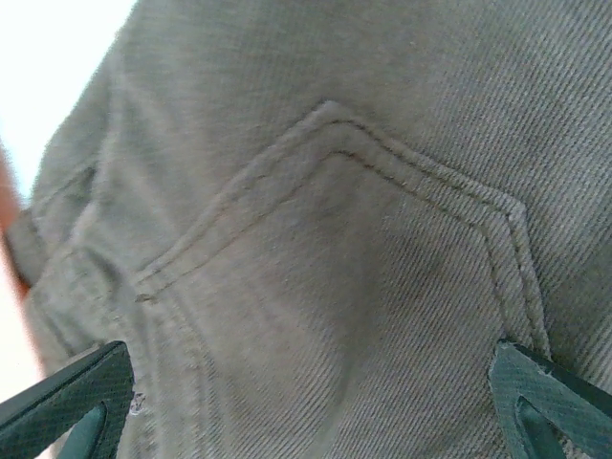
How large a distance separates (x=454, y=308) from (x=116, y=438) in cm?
9.4

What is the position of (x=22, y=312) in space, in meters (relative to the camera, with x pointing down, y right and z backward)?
(0.038, -0.135, -0.176)

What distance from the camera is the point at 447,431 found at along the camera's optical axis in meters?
0.115

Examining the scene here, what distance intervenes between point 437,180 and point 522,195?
0.070 feet

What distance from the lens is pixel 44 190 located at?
173mm

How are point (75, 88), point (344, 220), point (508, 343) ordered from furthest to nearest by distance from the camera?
1. point (75, 88)
2. point (344, 220)
3. point (508, 343)

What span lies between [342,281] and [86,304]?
117 millimetres

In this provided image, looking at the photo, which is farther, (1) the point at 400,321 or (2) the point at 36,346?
(2) the point at 36,346

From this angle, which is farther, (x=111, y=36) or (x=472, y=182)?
(x=111, y=36)

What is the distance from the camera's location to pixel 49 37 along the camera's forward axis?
0.159 meters

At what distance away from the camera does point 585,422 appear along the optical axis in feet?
0.206

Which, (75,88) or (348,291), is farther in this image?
(75,88)

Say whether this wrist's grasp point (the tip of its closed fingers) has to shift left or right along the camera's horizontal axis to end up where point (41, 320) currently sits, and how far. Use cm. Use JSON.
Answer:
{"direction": "left", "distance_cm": 12.4}

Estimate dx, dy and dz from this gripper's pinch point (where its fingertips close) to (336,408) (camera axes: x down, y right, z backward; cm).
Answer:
(2.7, 0.9, -3.1)

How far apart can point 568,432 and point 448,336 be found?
43 mm

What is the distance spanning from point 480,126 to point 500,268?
0.124 ft

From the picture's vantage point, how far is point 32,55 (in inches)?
6.53

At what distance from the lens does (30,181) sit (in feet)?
0.604

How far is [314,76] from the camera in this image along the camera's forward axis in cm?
10.9

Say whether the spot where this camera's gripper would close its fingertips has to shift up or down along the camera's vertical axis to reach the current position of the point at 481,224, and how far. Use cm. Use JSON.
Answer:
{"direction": "up", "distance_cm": 3.5}

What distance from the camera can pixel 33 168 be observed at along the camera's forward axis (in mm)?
181

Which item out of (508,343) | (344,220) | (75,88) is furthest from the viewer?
(75,88)

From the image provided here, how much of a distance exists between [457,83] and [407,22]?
2.1 centimetres

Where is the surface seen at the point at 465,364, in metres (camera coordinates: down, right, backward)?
(0.039, 0.047, -0.109)

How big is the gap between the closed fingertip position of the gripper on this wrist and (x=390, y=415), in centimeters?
4.7

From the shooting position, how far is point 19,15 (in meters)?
0.164

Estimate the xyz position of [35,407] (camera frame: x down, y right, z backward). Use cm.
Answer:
(3.0, -4.6, -6.4)
